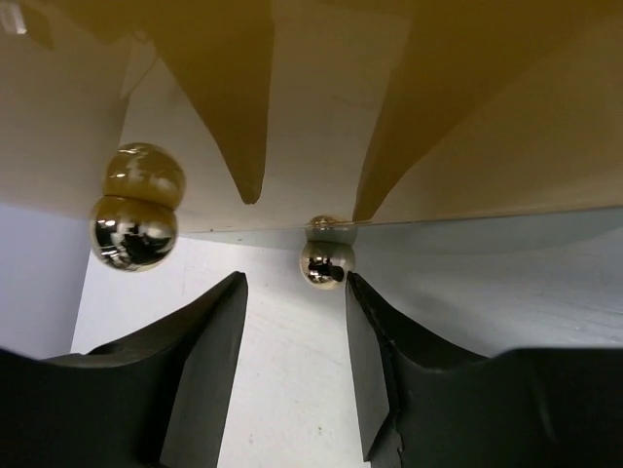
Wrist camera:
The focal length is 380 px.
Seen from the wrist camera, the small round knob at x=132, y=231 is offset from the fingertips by 1.5 in to the left.
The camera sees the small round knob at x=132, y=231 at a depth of 3.7 in.
